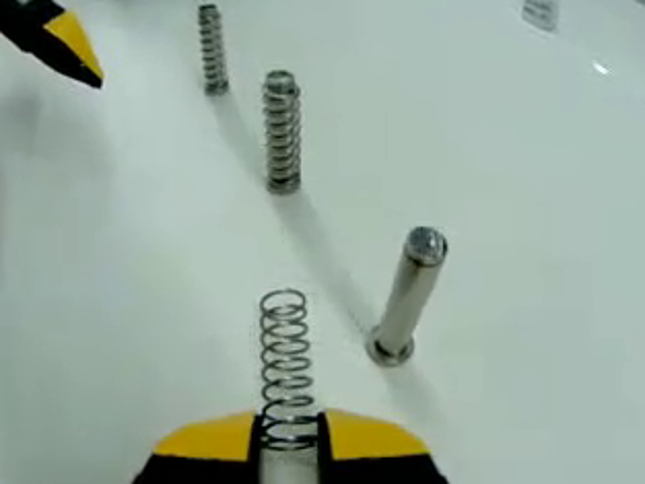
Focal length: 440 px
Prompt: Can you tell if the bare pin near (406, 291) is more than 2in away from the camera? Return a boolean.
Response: true

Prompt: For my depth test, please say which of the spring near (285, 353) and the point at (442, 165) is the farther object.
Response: Looks like the point at (442, 165).

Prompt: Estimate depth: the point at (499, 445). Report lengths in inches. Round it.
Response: It's 5in away.

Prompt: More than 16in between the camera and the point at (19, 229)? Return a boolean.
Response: false

